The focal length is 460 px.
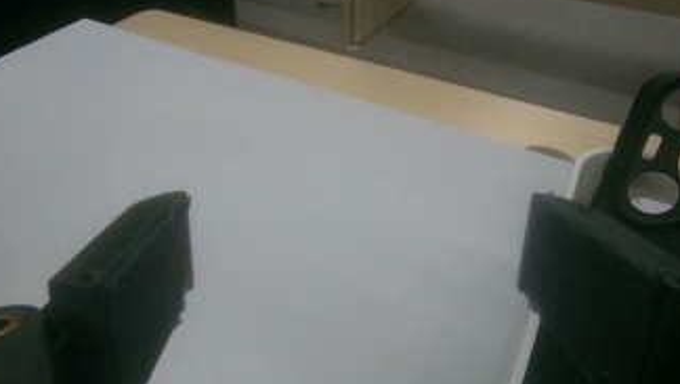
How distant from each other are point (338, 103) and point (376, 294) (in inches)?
7.77

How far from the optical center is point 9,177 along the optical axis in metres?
0.340

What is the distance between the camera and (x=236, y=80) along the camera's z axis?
438mm

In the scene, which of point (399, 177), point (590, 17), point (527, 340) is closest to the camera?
point (527, 340)

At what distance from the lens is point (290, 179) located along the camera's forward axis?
0.339m

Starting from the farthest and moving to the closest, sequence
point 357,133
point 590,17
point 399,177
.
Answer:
point 590,17 > point 357,133 > point 399,177

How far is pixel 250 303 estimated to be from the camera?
0.865 ft

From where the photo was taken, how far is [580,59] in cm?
176.5

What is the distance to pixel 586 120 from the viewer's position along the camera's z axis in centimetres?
41.9

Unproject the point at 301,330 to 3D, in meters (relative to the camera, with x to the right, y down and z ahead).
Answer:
(-0.022, 0.076, 0.252)

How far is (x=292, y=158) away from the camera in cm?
35.5

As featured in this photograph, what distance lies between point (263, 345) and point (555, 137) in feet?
0.993

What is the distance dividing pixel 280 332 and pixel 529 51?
1.853 meters

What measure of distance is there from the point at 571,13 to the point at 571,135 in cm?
199.7

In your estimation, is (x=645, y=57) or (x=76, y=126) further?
(x=645, y=57)

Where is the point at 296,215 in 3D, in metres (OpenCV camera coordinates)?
(-0.030, 0.016, 0.314)

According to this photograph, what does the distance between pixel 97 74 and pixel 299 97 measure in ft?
0.706

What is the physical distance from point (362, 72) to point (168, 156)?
229mm

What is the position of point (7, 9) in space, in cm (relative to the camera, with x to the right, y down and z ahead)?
(-60.7, -33.3, 78.9)

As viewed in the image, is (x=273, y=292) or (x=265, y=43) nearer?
(x=273, y=292)

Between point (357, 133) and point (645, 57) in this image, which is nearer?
point (357, 133)

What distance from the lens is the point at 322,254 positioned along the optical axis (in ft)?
0.949

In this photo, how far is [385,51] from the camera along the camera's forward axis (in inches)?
70.64
